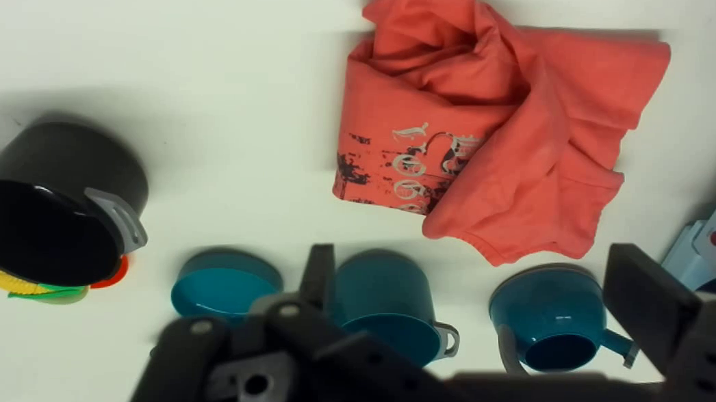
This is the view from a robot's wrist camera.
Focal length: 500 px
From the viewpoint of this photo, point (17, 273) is forty centimetres away.
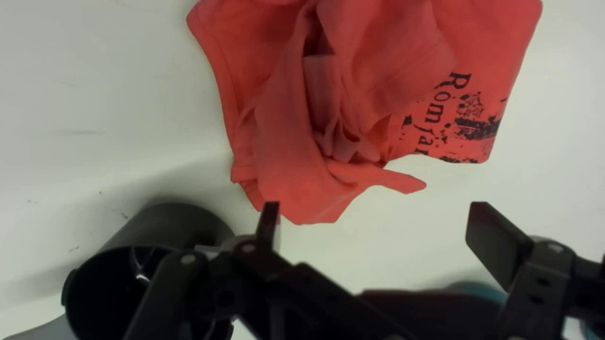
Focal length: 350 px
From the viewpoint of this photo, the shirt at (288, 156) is twenty-three centimetres away.
